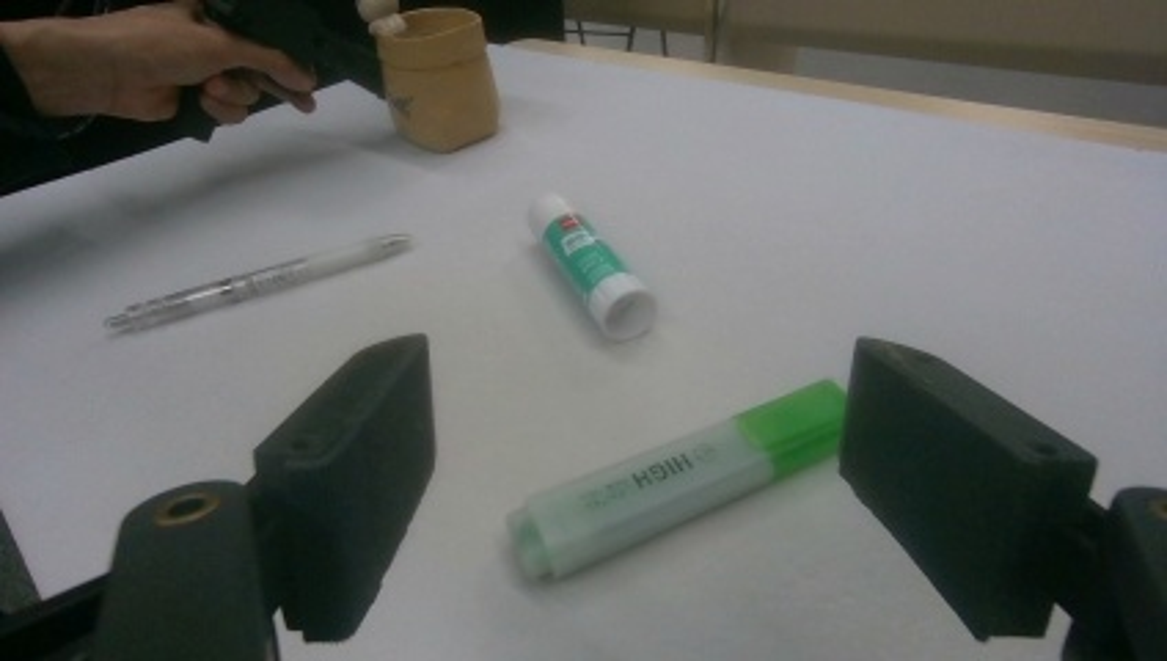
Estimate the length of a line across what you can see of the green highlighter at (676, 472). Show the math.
True size ≈ 2.4 cm
Edges: (664, 444), (697, 517)
Size in pixels = √((697 − 664)² + (517 − 444)²) = 80 px
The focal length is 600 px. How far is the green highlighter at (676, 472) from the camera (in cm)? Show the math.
Depth = focal length × true size ÷ size in pixels = 600 × 2.4 ÷ 80 = 18.0 cm
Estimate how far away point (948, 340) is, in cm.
24.0
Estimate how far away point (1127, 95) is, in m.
1.40
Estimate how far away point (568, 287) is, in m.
0.29
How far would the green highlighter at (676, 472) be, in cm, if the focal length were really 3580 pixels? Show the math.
Depth = focal length × true size ÷ size in pixels = 3580 × 2.4 ÷ 80 = 107.4 cm
